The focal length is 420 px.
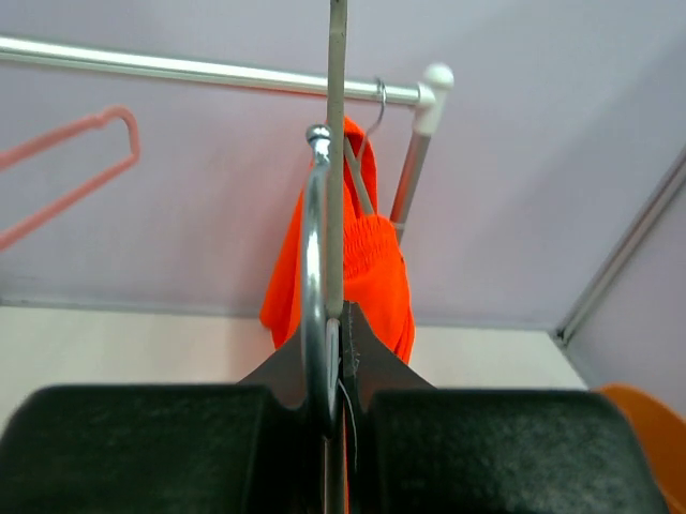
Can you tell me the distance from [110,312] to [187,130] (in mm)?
362

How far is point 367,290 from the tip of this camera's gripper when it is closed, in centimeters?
16.8

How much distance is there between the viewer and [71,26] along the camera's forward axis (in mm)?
503

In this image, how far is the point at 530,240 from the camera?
2.706 feet

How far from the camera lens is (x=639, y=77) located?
660 mm

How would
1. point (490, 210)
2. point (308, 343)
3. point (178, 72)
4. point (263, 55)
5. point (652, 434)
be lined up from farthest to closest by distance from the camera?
point (490, 210) → point (652, 434) → point (263, 55) → point (178, 72) → point (308, 343)

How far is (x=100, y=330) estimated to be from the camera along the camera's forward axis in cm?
69.5

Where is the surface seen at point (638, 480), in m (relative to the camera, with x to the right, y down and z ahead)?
(0.021, 0.016, 0.030)

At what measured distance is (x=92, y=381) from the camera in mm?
616

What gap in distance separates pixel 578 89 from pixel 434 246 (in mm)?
346

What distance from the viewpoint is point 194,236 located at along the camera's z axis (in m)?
0.699

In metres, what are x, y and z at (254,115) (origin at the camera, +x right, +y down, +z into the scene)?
(-0.130, -0.210, 0.600)

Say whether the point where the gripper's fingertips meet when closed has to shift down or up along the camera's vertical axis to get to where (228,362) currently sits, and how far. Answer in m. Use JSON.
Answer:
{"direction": "down", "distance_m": 0.152}

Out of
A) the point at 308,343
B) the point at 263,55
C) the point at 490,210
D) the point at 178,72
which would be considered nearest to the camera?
the point at 308,343

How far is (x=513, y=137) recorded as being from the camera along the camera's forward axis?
2.256 ft

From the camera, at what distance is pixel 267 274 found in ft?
2.531

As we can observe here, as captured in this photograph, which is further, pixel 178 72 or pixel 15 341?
pixel 15 341

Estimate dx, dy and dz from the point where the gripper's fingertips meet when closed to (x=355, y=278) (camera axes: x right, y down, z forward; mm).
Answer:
(10, -5, 173)

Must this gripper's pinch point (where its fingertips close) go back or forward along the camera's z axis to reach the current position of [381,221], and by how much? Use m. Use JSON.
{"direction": "forward", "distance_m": 0.198}

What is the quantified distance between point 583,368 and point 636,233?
31.2 centimetres

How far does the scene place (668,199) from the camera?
79.0 centimetres

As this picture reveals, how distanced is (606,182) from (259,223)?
0.640 meters

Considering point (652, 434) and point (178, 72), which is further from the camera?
point (652, 434)

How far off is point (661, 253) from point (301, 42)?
0.768m

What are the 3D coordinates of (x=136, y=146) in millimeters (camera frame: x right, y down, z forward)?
(-299, -165, 597)

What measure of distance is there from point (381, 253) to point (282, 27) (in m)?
0.383

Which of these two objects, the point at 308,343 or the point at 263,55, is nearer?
the point at 308,343
